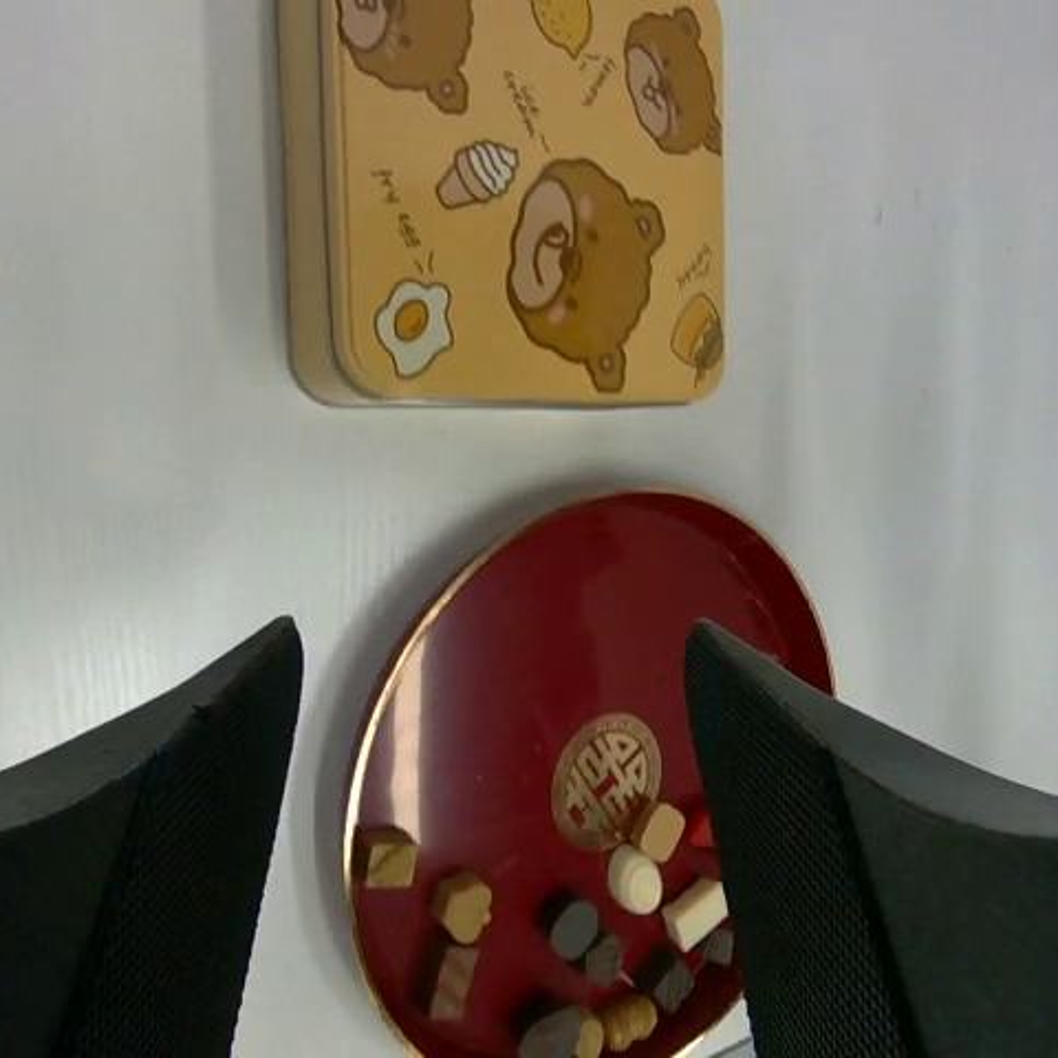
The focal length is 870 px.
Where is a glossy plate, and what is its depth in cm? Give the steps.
Pixel: (525, 721)
Edges: (386, 1014), (722, 510)
Span in pixels = √((722 - 386)² + (1014 - 510)²) = 606 px
Physical span ≈ 28.3 cm
Distance = focal length × physical span / span in pixels = 870 × 28.3 / 606 = 40.6 cm
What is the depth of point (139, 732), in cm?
9.4
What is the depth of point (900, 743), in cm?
9.1
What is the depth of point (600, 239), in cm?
34.8
